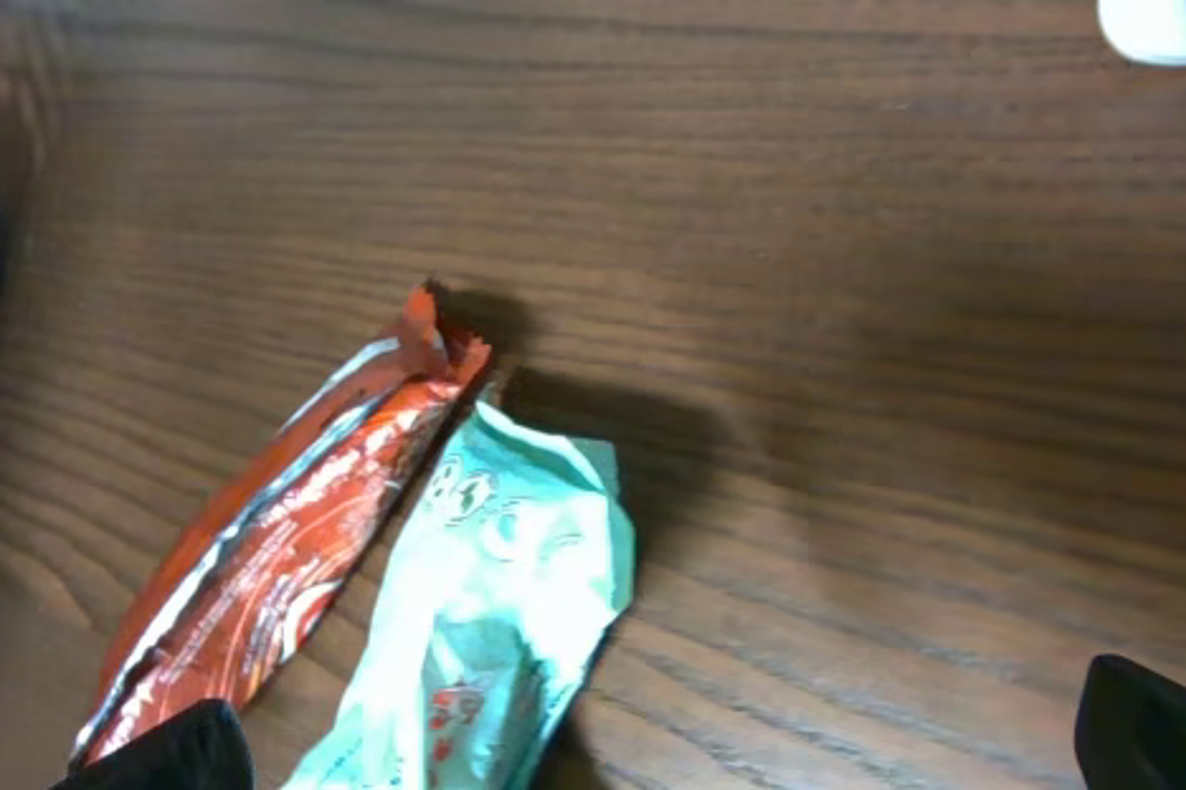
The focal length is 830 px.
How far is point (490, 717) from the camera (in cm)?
16.8
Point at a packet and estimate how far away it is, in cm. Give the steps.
Position in the image: (244, 586)
Edge pixels: (219, 497), (336, 595)
Apparent size = sqrt((336 - 219)^2 + (595 - 497)^2) = 153 px
Real size ≈ 3.8 cm
Distance from the camera = focal length * real size / apparent size = 830 * 3.8 / 153 = 20.6 cm
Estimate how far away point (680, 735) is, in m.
0.181
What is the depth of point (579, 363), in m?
0.206
